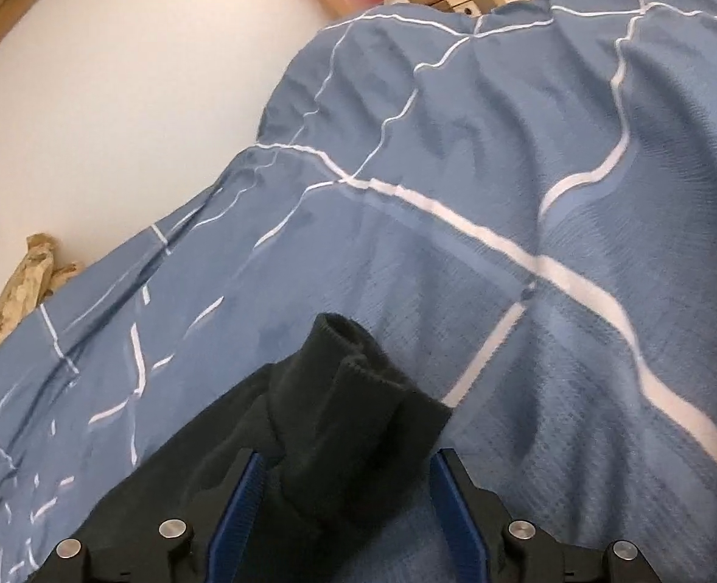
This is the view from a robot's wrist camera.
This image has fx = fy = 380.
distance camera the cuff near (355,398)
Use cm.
10.4 centimetres
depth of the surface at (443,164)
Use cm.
26.6 centimetres
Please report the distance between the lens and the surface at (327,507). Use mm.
104 millimetres
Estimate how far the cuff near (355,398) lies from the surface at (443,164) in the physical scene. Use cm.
21.6 centimetres
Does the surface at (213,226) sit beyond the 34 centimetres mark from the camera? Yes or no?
Yes
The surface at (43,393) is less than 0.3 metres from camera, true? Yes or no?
No
